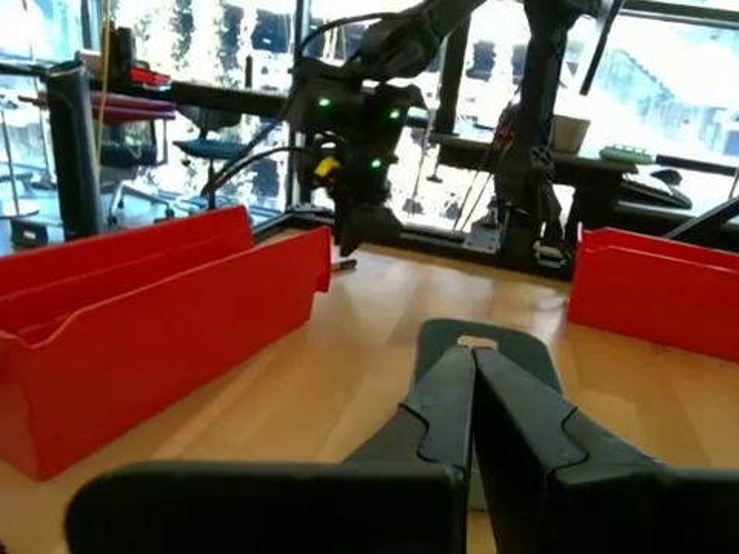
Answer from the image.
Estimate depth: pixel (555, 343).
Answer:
0.548 metres
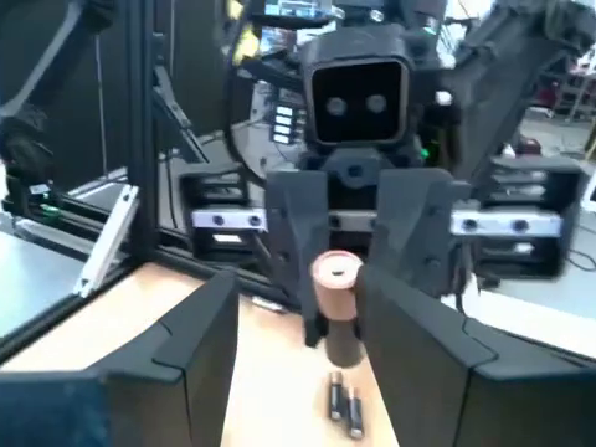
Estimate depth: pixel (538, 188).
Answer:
0.177 metres
